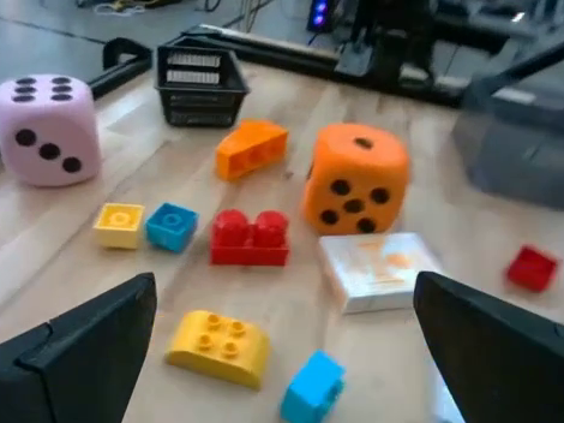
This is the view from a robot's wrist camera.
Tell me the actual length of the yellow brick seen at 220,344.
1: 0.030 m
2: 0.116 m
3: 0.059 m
3
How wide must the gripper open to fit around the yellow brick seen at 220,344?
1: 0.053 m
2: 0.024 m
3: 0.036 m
3
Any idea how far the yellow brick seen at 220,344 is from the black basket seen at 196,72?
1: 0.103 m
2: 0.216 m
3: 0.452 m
3
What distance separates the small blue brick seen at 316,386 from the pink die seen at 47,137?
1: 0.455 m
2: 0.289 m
2
